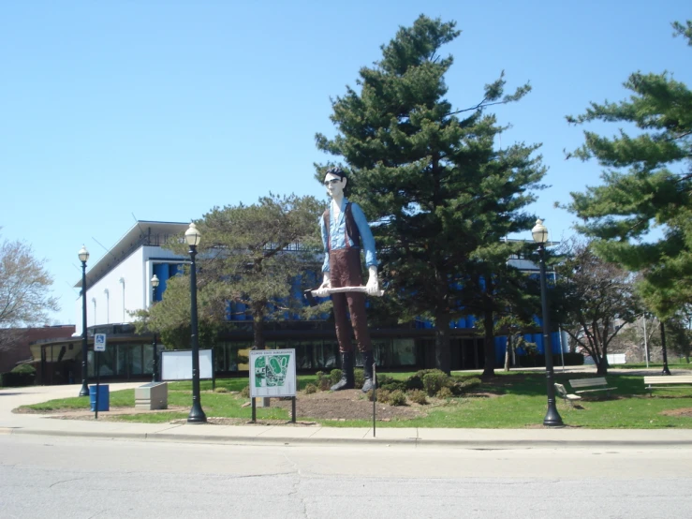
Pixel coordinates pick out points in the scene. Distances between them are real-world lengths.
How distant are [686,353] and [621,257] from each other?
53192 millimetres

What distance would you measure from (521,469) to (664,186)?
1316 centimetres

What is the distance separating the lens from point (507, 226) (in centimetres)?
2967

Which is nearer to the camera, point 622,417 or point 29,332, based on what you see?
point 622,417

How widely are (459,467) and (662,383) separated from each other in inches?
742

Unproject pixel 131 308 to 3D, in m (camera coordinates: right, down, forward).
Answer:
(-16.38, 3.75, 53.06)

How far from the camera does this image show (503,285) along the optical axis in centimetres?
3112

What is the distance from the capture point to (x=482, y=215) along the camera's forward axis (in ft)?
89.9

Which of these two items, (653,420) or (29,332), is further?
(29,332)

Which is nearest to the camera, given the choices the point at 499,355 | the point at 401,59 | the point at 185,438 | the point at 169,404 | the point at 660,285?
the point at 185,438

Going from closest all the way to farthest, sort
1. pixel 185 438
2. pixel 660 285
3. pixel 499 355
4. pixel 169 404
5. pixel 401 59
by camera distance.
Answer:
1. pixel 185 438
2. pixel 660 285
3. pixel 169 404
4. pixel 401 59
5. pixel 499 355

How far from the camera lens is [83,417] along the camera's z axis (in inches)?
819

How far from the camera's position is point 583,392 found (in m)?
24.5

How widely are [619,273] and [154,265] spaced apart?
31087 millimetres

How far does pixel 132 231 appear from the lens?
57.2 meters

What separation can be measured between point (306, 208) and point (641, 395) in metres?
17.3

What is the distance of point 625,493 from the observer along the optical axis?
924 cm

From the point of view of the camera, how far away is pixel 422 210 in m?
30.5

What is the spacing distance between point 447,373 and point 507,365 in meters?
21.7

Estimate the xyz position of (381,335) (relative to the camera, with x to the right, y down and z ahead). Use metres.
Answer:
(2.81, 6.03, 54.88)

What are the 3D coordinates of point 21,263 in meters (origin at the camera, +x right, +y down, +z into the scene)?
(-21.78, 0.28, 46.56)

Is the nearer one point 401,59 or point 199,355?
point 199,355

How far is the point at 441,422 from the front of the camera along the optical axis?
18375 mm
